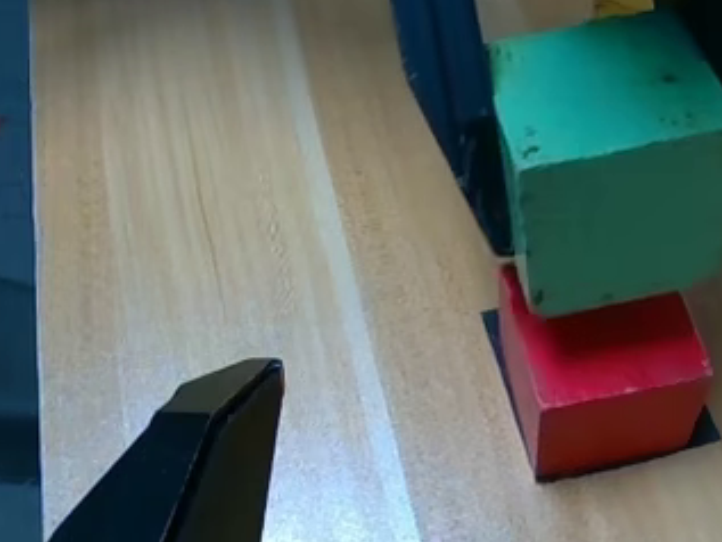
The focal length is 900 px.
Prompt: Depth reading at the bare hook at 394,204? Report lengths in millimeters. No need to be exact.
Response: No bare hook in this image.

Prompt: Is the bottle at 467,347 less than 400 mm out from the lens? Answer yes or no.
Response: Not in view.

Prompt: i need the depth for the green block at 620,155
Report lengths in millimeters. No need to be exact.
Response: 152 mm.

Prompt: What's the depth to the spot at pixel 504,155? Report lengths in millimeters. No need to be exact.
Response: 166 mm.

